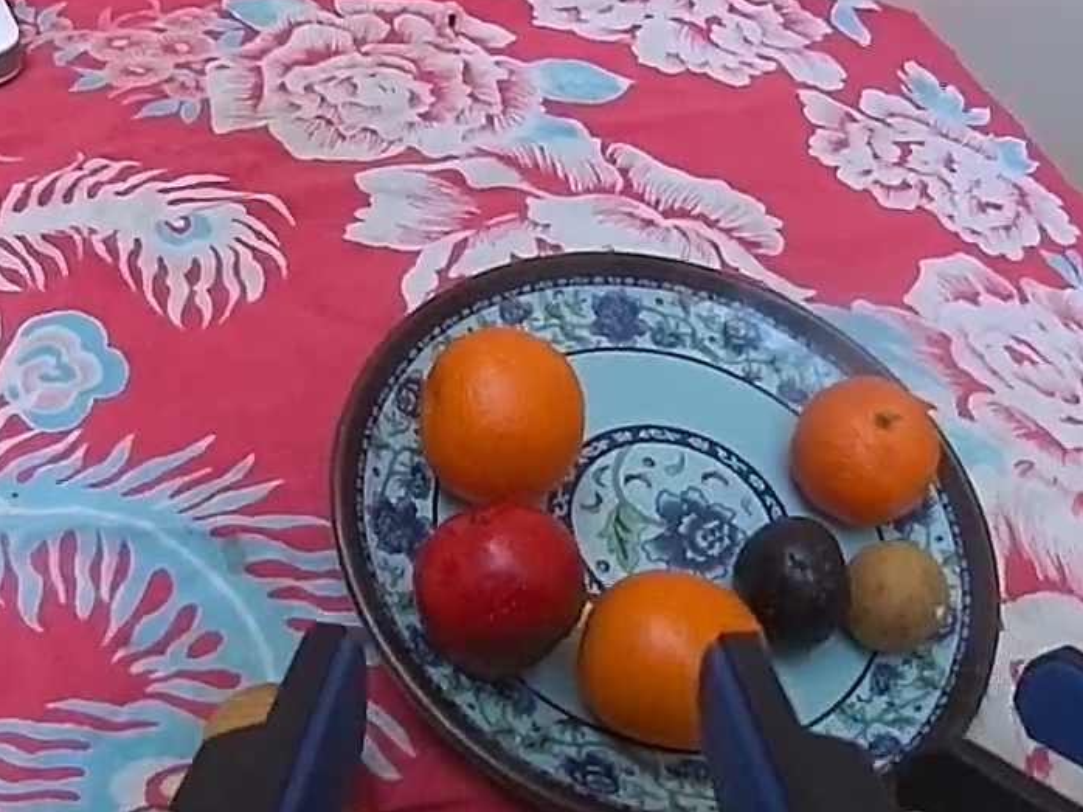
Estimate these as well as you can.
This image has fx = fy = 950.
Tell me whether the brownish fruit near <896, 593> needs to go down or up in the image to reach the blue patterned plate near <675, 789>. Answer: down
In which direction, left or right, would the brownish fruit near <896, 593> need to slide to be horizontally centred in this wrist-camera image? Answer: left
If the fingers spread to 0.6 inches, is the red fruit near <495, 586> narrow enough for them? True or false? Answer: False
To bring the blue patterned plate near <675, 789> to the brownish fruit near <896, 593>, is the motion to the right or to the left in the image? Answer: right
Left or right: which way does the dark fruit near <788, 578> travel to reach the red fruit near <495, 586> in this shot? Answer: left
